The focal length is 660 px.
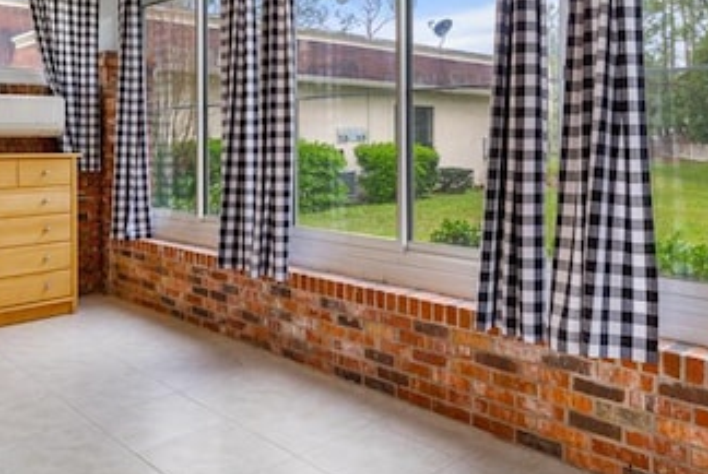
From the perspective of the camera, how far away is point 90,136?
16.2ft

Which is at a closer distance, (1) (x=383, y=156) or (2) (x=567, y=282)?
(2) (x=567, y=282)

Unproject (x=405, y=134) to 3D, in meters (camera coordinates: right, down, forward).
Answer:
(0.25, -0.52, 3.29)

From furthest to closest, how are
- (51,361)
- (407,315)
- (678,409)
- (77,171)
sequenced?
(77,171) → (51,361) → (407,315) → (678,409)

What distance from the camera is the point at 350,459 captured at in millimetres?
2678

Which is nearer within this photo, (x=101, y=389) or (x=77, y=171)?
(x=101, y=389)

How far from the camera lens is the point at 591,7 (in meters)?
2.32

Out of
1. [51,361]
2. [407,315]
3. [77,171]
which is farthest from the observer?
[77,171]

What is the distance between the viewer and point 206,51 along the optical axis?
460 cm

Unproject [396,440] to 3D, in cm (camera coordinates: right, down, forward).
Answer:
(17, 83, 284)

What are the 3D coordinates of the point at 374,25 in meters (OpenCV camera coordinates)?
(0.11, -1.11, 3.36)

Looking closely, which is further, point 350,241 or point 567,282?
point 350,241

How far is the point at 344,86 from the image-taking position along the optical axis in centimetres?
358

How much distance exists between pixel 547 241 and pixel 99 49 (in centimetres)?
390

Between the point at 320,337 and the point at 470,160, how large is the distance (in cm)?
124

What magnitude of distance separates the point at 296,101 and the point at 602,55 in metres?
1.85

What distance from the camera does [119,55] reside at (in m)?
4.94

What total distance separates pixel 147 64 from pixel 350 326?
9.43 ft

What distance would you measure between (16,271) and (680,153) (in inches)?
158

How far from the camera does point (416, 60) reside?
321cm

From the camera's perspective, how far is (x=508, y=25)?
8.29ft

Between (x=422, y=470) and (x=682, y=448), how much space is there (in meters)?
0.90

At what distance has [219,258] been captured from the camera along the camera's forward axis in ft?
12.7
